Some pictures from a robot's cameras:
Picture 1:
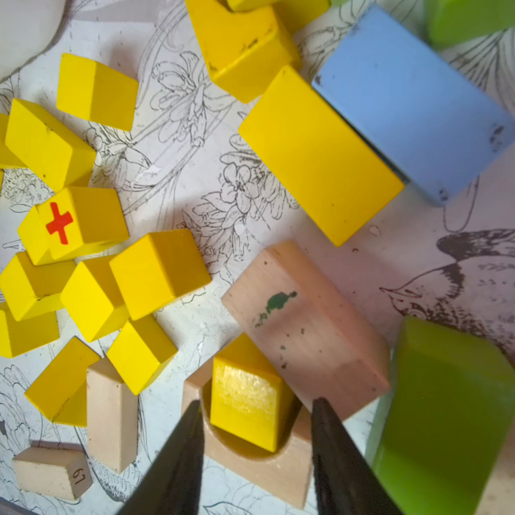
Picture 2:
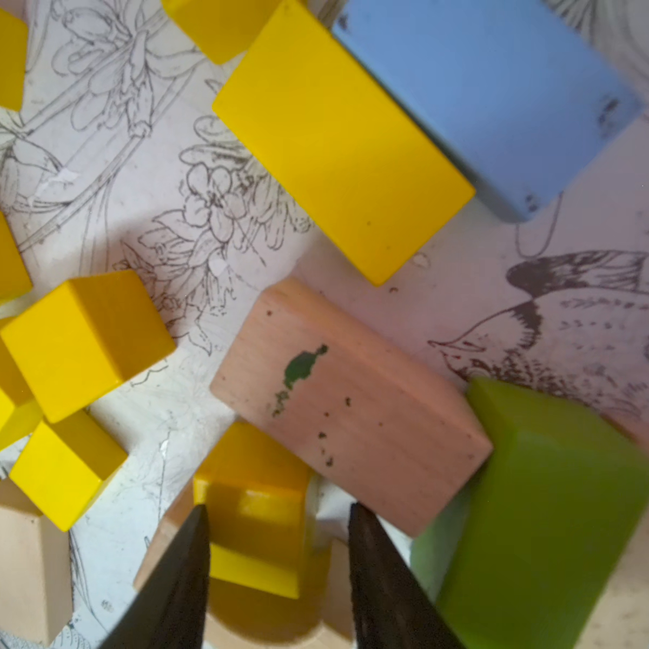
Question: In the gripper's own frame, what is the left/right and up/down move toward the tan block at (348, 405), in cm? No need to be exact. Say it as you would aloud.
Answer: Two centimetres to the right and three centimetres up

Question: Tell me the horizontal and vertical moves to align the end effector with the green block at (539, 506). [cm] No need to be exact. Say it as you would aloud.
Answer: Five centimetres to the right and two centimetres up

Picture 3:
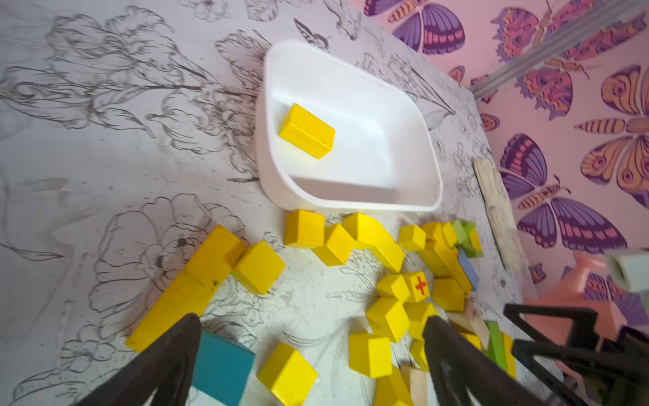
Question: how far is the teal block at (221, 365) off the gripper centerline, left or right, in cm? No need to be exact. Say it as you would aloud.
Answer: Six centimetres to the left

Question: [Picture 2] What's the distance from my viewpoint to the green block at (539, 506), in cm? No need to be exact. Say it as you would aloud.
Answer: Eight centimetres

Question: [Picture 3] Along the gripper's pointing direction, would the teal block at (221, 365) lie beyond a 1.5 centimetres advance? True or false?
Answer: True

